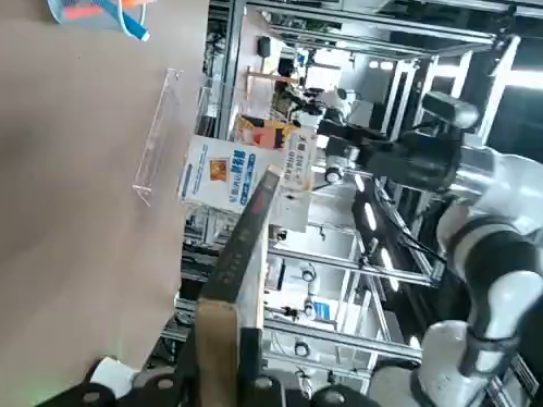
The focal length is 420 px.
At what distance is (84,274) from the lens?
2.493 feet

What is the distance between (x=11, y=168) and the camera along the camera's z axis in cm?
50.9

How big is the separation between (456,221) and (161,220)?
80.8cm

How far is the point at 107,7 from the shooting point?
21.04 inches

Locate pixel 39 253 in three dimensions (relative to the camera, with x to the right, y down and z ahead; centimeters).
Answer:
(-34.4, 7.3, 60.4)

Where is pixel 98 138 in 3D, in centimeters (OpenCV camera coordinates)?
(-30.5, -11.4, 73.0)

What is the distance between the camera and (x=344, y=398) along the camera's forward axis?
0.331 ft

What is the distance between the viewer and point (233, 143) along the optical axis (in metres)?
1.045

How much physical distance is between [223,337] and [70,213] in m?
0.636

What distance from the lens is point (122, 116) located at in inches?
31.98

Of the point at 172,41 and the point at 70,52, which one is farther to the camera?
the point at 172,41

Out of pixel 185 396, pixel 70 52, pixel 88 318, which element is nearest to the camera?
pixel 185 396

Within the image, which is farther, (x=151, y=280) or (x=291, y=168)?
(x=151, y=280)

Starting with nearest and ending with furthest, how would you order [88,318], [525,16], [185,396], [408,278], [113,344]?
[185,396]
[88,318]
[113,344]
[525,16]
[408,278]

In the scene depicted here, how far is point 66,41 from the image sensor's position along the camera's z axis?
582 mm

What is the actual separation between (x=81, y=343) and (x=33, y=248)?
0.302 meters

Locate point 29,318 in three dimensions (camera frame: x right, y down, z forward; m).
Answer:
(-0.360, 0.171, 0.603)

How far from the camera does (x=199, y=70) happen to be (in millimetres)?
1307

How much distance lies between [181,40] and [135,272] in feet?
1.980

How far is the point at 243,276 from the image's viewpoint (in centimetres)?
13.9

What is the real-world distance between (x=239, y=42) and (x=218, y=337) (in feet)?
6.419

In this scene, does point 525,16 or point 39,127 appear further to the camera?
point 525,16

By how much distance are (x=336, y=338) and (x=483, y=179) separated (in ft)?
3.755
